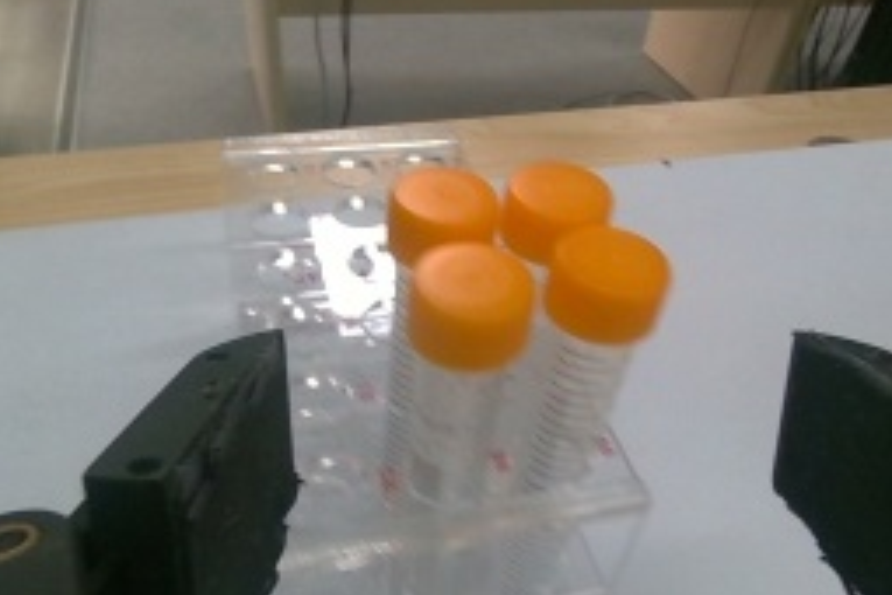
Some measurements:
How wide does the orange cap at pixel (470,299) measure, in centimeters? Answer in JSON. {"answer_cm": 1.9}
